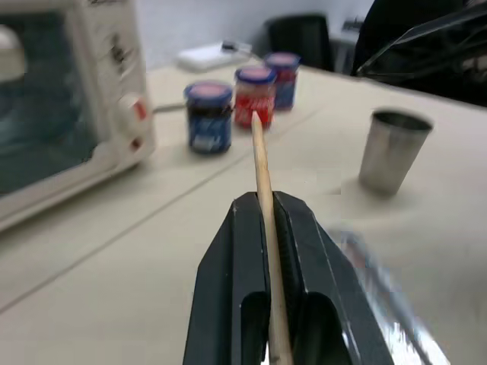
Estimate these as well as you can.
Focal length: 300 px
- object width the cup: 2.1 inches.
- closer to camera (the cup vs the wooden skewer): The wooden skewer.
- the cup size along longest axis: 3.8 inches.
